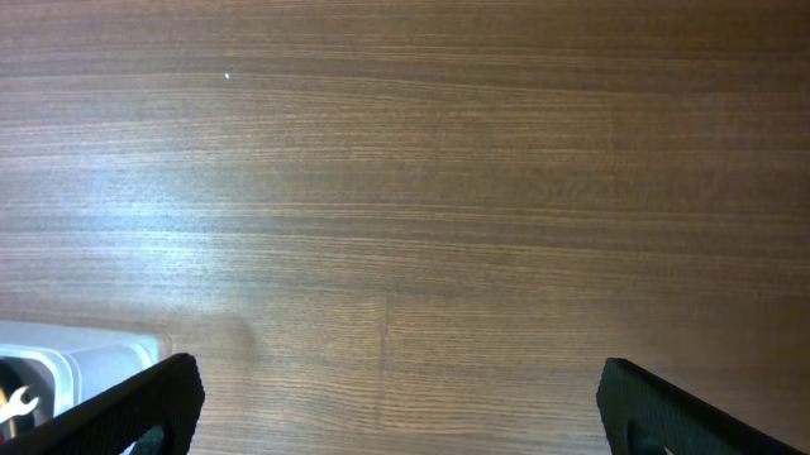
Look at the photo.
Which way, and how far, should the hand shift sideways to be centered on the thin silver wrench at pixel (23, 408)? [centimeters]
29.2 centimeters to the left
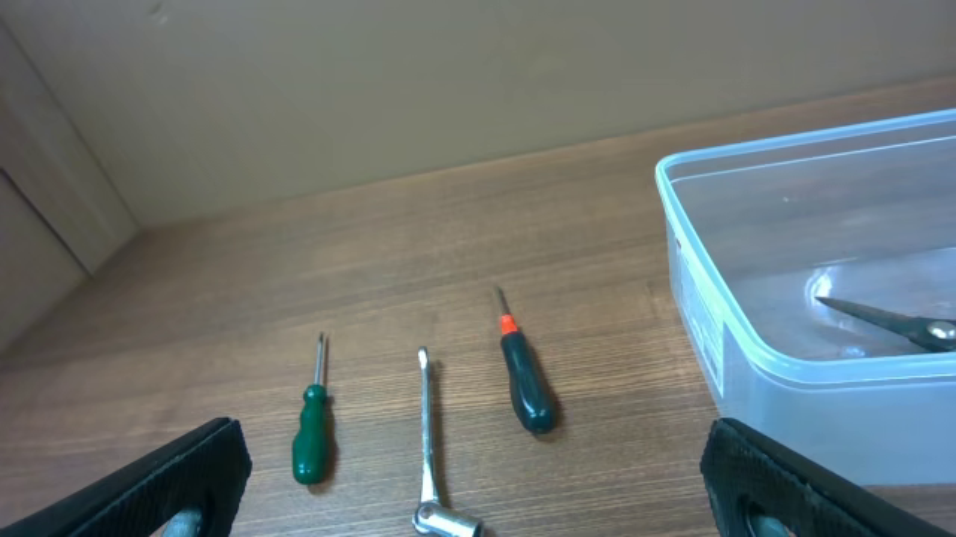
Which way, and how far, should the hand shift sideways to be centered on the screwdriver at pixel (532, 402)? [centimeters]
3.1 centimeters to the right
